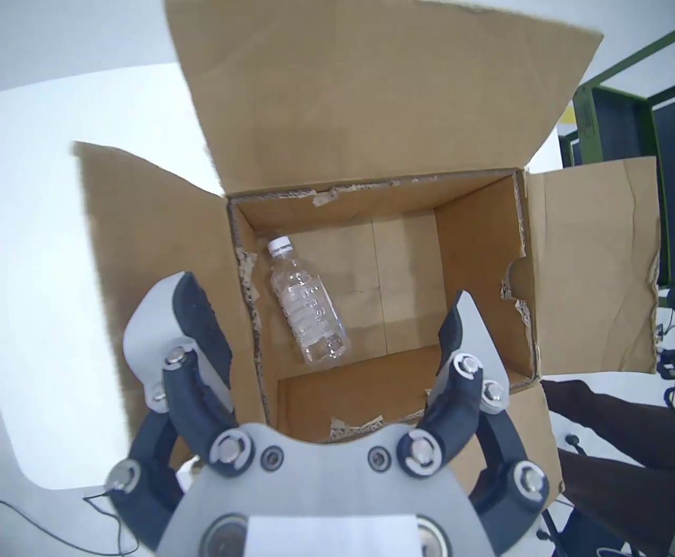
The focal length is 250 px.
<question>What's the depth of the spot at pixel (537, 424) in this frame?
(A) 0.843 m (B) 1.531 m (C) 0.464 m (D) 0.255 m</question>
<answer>(D) 0.255 m</answer>
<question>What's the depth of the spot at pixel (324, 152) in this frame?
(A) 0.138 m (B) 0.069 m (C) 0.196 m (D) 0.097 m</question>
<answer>(C) 0.196 m</answer>
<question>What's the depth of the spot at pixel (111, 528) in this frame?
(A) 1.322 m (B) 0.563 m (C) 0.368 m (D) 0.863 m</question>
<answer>(D) 0.863 m</answer>
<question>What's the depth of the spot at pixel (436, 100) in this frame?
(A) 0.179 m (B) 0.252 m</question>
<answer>(A) 0.179 m</answer>
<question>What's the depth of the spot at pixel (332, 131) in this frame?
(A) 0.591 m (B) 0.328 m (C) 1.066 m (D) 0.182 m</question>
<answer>(D) 0.182 m</answer>
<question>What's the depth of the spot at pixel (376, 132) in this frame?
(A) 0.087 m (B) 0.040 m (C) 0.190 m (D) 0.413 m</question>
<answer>(C) 0.190 m</answer>
